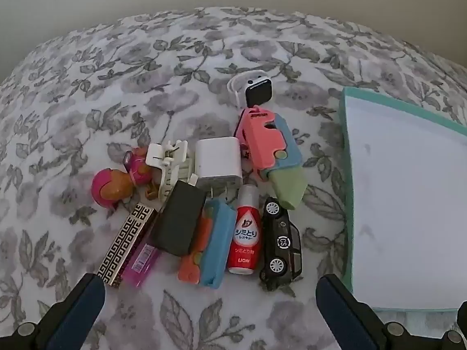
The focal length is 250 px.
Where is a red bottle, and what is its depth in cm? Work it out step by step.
Location: (245, 240)
Endpoints: (235, 228), (260, 232)
Apparent size = √((260 - 235)² + (232 - 228)²) = 25 px
Real size ≈ 2.0 cm
Depth = focal length × real size / apparent size = 250 × 2.0 / 25 = 20.0 cm
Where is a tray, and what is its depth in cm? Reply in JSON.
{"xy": [351, 185], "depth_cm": 18.5}
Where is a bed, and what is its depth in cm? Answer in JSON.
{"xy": [46, 127], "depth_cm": 31.5}
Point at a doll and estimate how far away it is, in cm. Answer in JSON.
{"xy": [112, 187], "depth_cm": 20.9}
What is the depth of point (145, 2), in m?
0.437
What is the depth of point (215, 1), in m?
0.417
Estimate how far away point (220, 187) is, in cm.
22.7
